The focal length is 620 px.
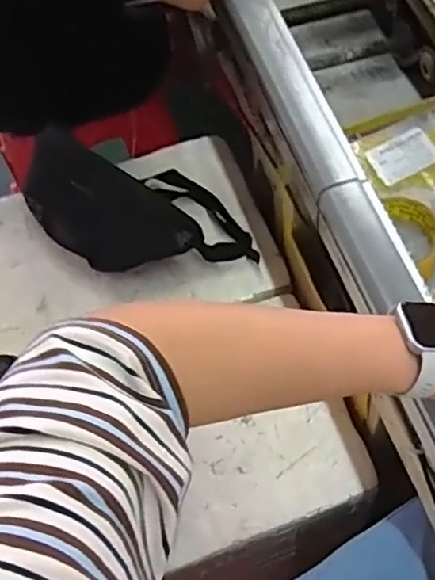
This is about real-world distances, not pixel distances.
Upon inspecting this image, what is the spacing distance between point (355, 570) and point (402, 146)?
0.462 meters

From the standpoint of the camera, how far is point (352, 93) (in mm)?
816

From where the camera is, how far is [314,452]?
2.223 ft

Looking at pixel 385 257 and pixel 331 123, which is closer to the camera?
pixel 385 257

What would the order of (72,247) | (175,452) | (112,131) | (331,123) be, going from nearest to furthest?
(175,452) → (331,123) → (72,247) → (112,131)

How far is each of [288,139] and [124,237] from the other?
0.883 feet

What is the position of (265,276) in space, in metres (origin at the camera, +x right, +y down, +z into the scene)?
(0.064, -0.013, 0.817)

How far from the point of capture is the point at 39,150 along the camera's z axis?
34.13 inches

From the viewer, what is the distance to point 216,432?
0.701 metres

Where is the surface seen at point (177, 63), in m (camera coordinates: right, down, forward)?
(-0.050, -0.326, 1.054)

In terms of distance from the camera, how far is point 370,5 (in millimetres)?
873

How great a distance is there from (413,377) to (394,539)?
0.262 metres

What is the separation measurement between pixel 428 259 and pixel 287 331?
306 mm

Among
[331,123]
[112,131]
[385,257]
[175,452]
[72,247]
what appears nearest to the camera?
[175,452]

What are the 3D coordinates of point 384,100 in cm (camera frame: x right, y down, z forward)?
(20.9, -22.4, 80.1)

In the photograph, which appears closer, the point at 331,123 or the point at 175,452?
the point at 175,452

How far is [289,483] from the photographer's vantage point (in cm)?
66.0

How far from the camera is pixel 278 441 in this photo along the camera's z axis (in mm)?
690

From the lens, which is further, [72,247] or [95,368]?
[72,247]

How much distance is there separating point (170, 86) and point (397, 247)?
624 mm

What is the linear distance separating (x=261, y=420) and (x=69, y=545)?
49.0 centimetres

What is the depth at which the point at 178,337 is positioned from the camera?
36.6 centimetres

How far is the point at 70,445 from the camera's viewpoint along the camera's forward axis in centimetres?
28.5
